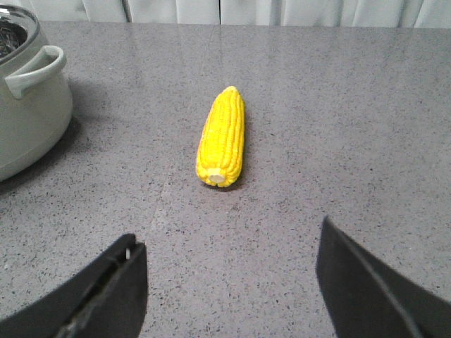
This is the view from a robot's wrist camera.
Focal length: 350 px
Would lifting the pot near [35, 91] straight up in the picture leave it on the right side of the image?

No

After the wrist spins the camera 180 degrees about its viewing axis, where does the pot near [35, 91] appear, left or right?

Right

